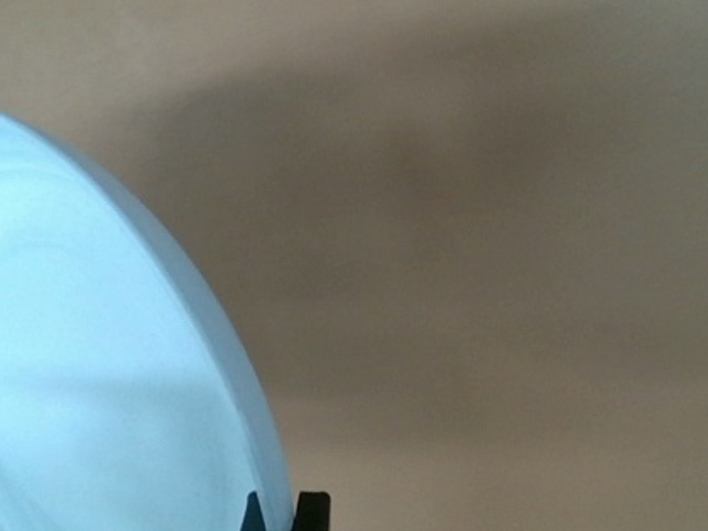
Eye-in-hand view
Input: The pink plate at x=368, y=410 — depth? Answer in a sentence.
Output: I can't see the pink plate here.
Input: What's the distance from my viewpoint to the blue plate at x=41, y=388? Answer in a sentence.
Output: Along the camera's viewing axis, the blue plate at x=41, y=388 is 0.185 meters out.
